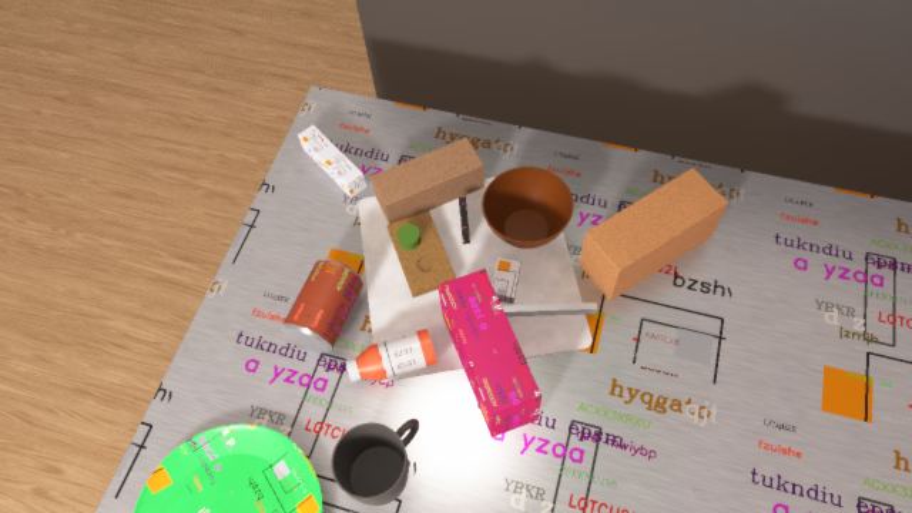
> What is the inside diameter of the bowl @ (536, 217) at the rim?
12.4 cm
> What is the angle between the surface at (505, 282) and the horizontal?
0 deg
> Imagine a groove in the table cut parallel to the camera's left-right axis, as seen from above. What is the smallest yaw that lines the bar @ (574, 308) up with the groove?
1 deg
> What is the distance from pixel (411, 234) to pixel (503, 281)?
15.0 cm
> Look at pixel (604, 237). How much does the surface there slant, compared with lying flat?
0 deg
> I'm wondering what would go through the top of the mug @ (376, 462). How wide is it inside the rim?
8.4 cm
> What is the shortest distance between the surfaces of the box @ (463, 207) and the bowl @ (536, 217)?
3.1 cm
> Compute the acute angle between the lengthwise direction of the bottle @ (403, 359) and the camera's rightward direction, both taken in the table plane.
17 deg
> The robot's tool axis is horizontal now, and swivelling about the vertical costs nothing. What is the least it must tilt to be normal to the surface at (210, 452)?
73 deg
